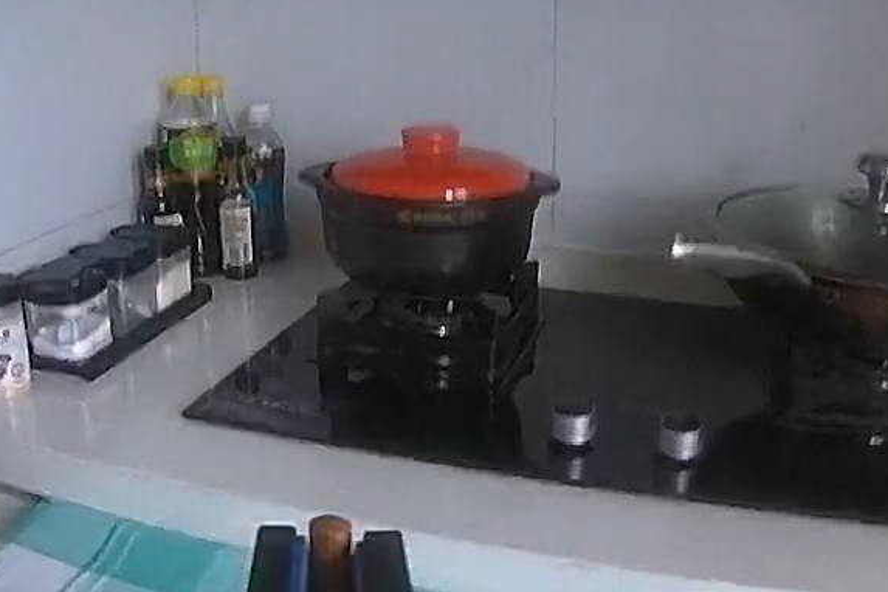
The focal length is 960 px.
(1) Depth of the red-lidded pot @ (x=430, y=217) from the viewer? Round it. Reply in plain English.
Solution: The range from the camera to the red-lidded pot @ (x=430, y=217) is 84 cm.
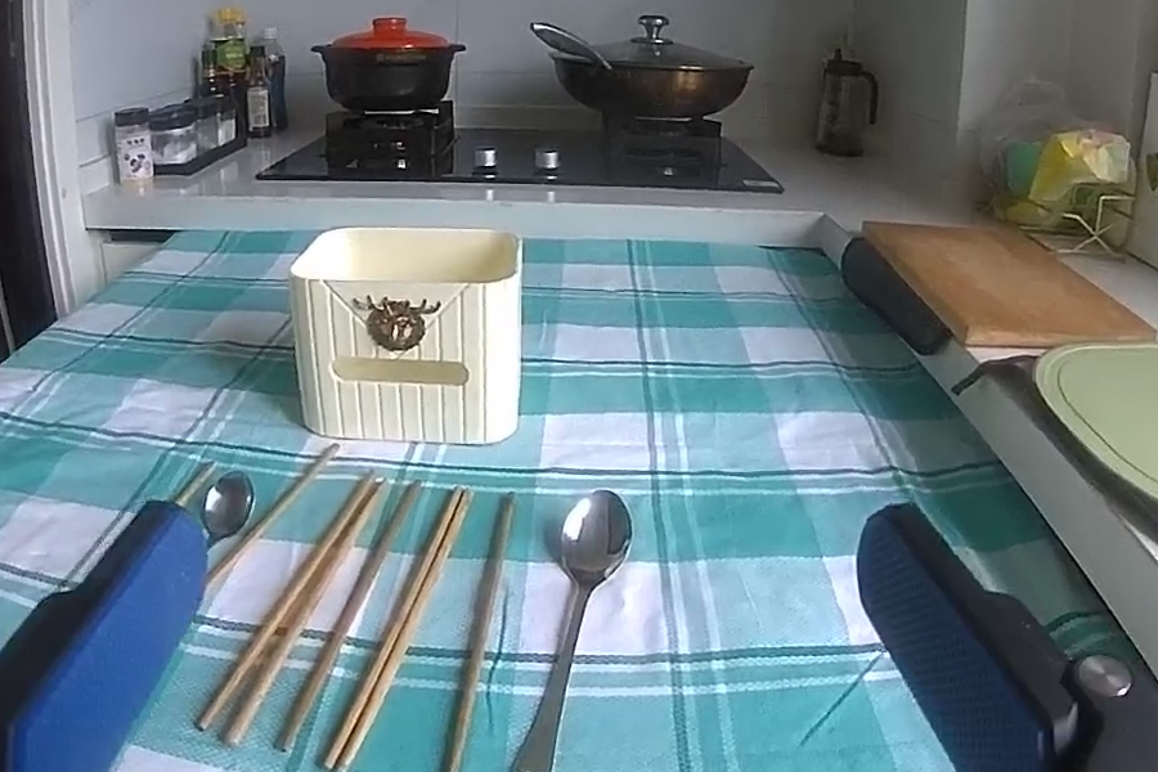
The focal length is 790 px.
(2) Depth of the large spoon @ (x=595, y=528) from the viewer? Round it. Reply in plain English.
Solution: The range from the camera to the large spoon @ (x=595, y=528) is 45 cm.
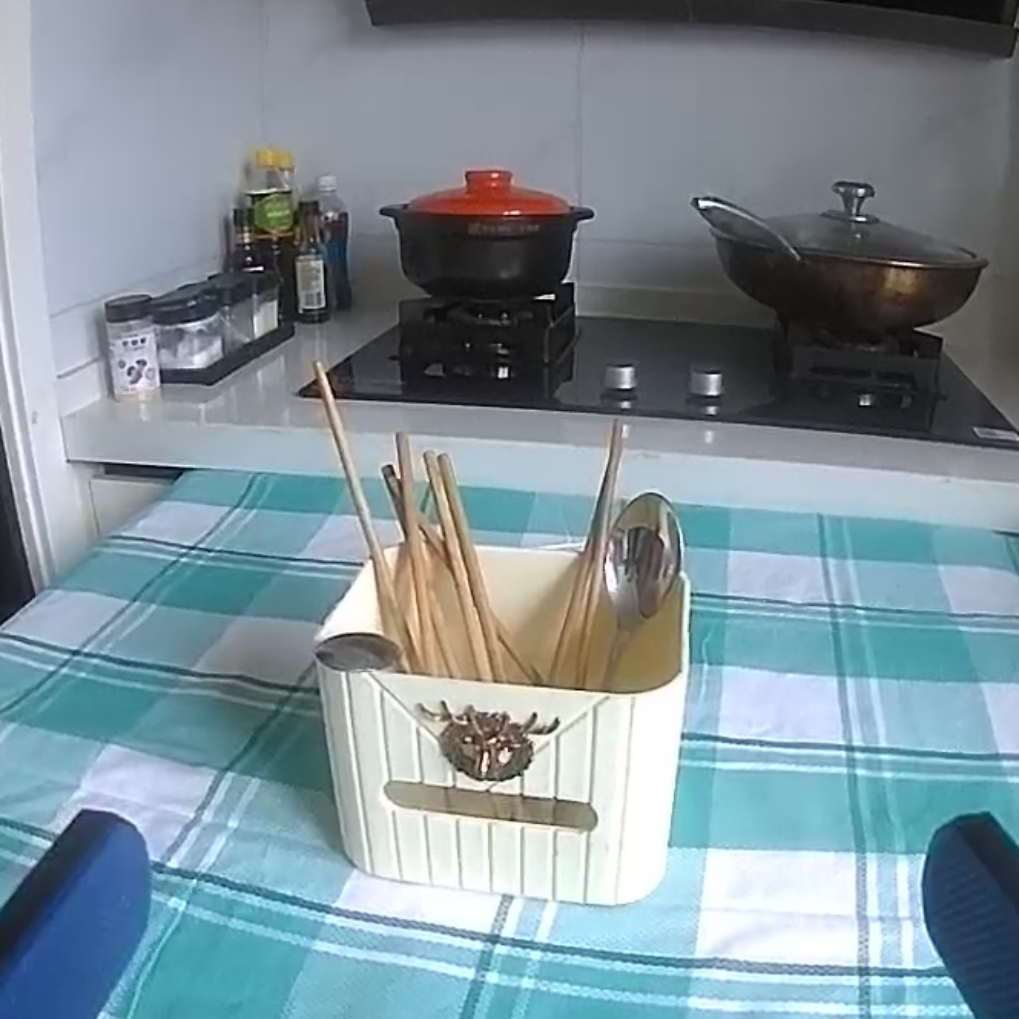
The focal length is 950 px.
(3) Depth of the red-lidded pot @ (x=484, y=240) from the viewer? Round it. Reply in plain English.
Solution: The range from the camera to the red-lidded pot @ (x=484, y=240) is 102 cm.
